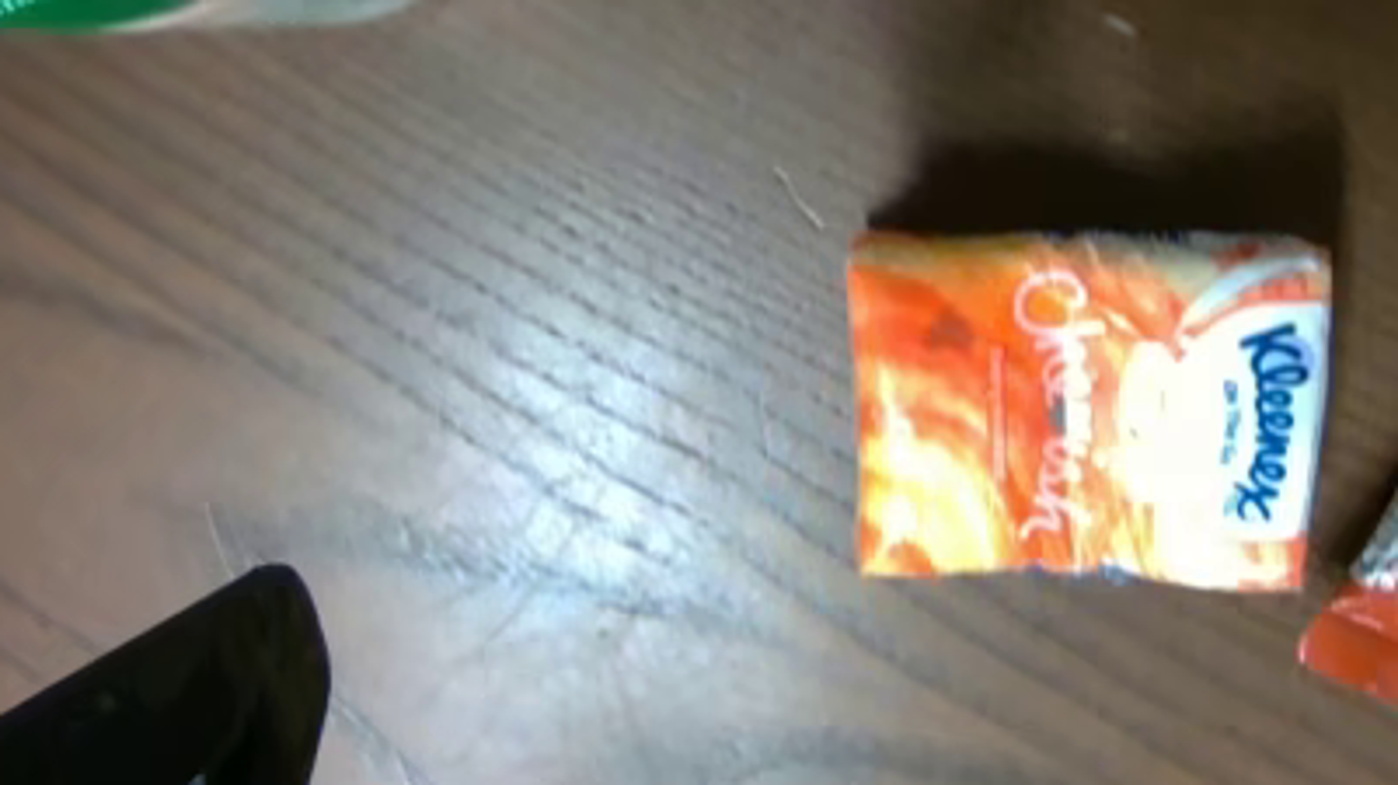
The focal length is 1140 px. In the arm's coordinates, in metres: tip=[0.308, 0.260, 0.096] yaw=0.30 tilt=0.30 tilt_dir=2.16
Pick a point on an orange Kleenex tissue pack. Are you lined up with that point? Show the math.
Orange Kleenex tissue pack: at (1096, 364)
Where the gripper would land: (909, 398)
Gap right in the picture: about 0.027 m
Gap up in the picture: about 0.005 m
Picture right, in the arm's axes = (cos(yaw), sin(yaw)) = (cos(0.30), sin(0.30)) = (0.955, 0.296)
Picture up, in the arm's axes = (-sin(yaw), cos(yaw)) = (-0.296, 0.955)
Move = gap right * picture right + gap up * picture up = 0.027 * (0.955, 0.296) + 0.005 * (-0.296, 0.955) = (0.024, 0.013) m
New position = tip + move = (0.308, 0.260) + (0.024, 0.013) = (0.332, 0.273) m
Distance to move = sqrt(0.024^2 + 0.013^2) = 0.027 m
Lined up (within 0.02 m)? 0.027 >= 0.02, so no
